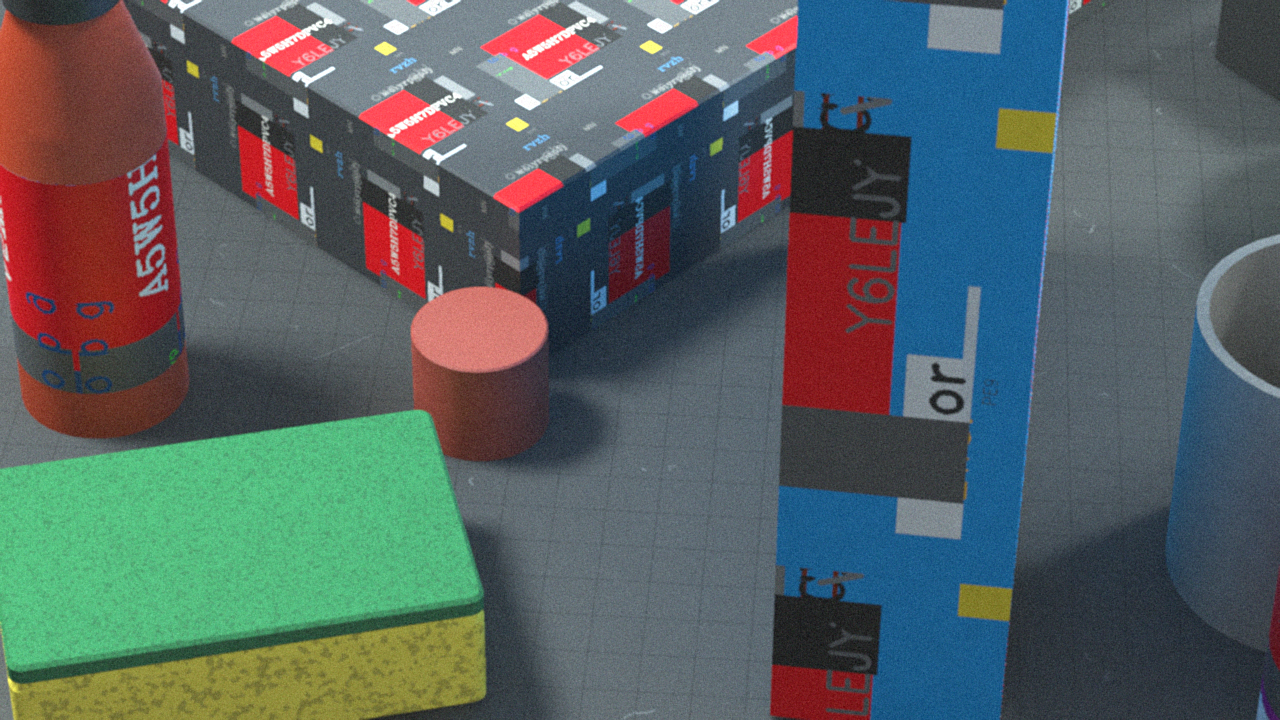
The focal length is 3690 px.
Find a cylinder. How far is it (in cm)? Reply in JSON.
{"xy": [482, 372], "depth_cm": 93.3}
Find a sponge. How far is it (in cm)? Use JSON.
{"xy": [242, 579], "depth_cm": 86.5}
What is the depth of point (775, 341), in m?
0.992
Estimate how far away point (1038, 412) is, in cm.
96.9
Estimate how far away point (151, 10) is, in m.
1.027
